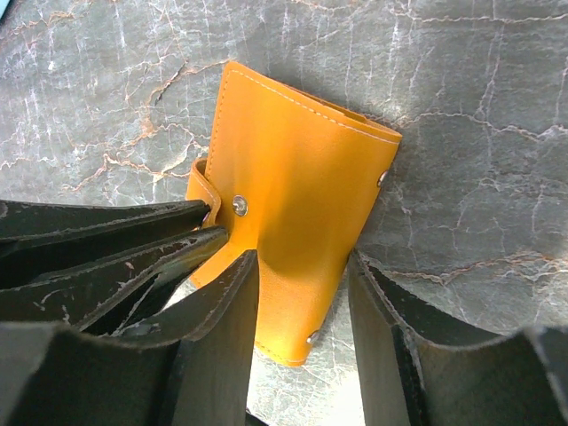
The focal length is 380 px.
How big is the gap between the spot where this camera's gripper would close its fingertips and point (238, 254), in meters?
0.030

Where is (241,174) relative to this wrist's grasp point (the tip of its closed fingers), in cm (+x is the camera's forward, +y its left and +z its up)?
(0.4, 2.4, 3.3)

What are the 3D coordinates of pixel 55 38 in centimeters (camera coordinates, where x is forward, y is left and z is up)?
(25.3, 14.6, 11.1)

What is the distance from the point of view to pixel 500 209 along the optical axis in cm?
11.8

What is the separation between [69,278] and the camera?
0.107m

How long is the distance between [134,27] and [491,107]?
0.599 feet

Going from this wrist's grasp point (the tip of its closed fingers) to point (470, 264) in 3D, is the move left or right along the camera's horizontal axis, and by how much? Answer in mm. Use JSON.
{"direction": "right", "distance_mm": 56}

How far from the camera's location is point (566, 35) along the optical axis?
102mm

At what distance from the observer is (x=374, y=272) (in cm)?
11.4

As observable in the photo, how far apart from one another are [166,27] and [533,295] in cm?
19.7

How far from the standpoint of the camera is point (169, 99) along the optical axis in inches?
7.86

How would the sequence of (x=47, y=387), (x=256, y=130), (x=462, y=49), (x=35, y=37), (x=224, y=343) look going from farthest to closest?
(x=35, y=37) → (x=256, y=130) → (x=462, y=49) → (x=224, y=343) → (x=47, y=387)

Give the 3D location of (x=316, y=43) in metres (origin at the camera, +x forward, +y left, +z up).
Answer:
(0.147, -0.013, 0.065)

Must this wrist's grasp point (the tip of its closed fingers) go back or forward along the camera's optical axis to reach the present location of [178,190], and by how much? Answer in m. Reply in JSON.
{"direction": "forward", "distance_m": 0.057}

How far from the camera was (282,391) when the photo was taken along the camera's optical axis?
18.5 cm

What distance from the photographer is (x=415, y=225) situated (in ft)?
0.443

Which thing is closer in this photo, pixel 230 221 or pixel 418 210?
pixel 418 210

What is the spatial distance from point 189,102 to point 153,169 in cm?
4.6

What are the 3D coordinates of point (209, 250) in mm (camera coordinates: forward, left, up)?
(159, 30, -15)

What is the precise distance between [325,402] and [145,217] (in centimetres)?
11.2

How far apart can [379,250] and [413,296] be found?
0.164ft

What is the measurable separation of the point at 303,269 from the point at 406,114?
6.8 cm

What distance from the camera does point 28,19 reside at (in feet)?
0.882

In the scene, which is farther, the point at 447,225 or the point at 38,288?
the point at 447,225

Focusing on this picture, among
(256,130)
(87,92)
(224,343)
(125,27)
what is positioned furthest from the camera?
(87,92)

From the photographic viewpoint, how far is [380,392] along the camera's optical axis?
80 millimetres

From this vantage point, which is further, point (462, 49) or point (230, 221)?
point (230, 221)
